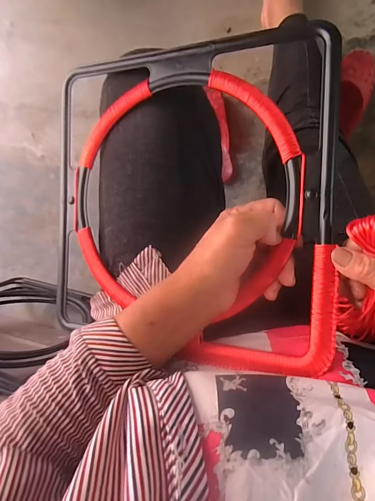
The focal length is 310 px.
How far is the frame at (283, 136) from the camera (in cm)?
33.6
